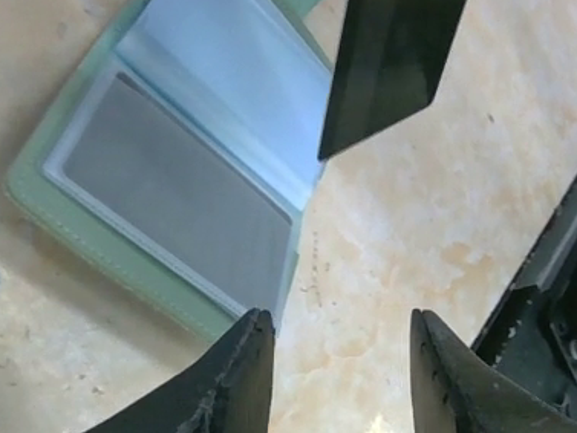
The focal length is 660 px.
In terms of distance to the camera, between the spot at (x=26, y=199) and the spot at (x=398, y=375) the larger belongs to the spot at (x=398, y=375).
In terms of distance to the camera, between the spot at (x=95, y=211) and the spot at (x=193, y=340) the larger belongs to the spot at (x=193, y=340).
In terms of distance to the camera, between the spot at (x=282, y=55) and the spot at (x=267, y=329) the larger belongs to the spot at (x=282, y=55).
The real-world distance between the spot at (x=193, y=340) and the spot at (x=267, y=329) is approximately 10.8cm.
